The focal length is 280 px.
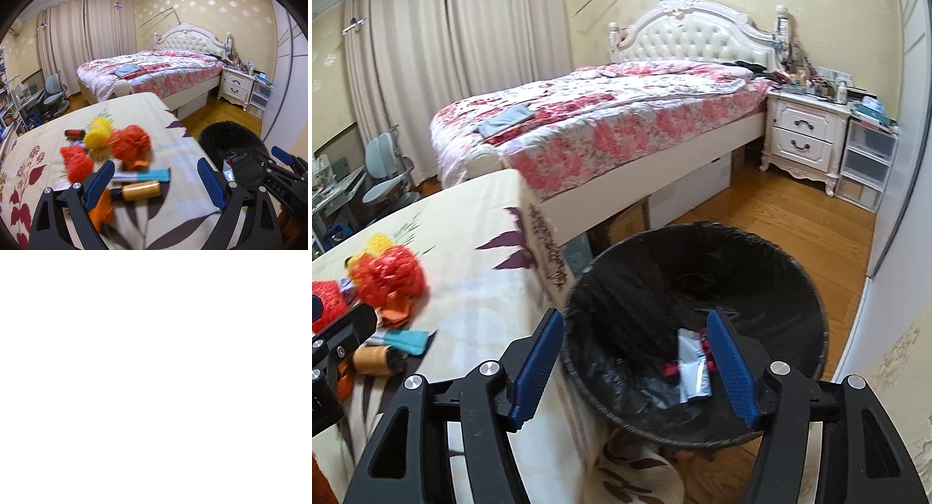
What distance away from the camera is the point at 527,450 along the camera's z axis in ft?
0.401

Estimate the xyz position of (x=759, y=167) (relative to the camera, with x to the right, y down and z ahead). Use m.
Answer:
(0.939, -0.580, 1.684)

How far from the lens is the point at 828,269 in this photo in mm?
948

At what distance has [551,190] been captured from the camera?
30.63 inches

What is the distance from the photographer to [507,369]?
7.3 centimetres

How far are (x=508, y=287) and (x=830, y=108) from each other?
5.557ft

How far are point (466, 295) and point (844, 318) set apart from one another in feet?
3.628

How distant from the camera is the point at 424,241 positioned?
11.49 inches

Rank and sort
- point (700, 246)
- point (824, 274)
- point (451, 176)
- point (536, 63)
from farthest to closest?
point (536, 63), point (824, 274), point (451, 176), point (700, 246)

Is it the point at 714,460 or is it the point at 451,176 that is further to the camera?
the point at 451,176

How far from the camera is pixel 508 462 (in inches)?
1.70

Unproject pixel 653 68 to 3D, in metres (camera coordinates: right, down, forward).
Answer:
(0.189, -1.174, 1.508)

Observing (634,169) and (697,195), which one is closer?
(634,169)

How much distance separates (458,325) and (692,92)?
1.171m

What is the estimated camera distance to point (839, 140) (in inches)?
44.16

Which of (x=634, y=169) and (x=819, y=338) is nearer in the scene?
(x=819, y=338)

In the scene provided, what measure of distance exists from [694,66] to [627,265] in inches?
64.47

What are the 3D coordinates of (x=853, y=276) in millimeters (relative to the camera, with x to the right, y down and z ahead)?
(984, 112, 885)

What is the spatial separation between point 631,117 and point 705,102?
0.435 metres

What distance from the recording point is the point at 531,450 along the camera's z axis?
0.123 meters

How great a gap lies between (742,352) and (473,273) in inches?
9.27

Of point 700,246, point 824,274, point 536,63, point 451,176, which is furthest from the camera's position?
point 536,63

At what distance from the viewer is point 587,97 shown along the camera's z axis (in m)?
0.856
